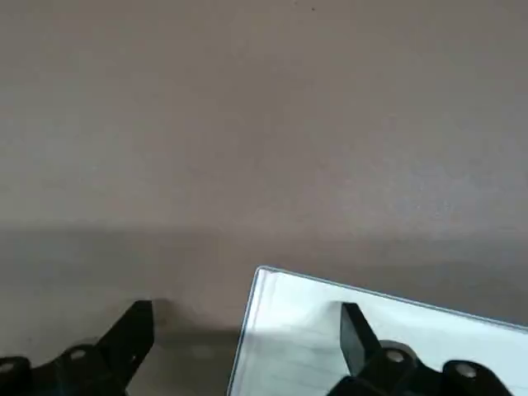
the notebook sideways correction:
2 centimetres to the right.
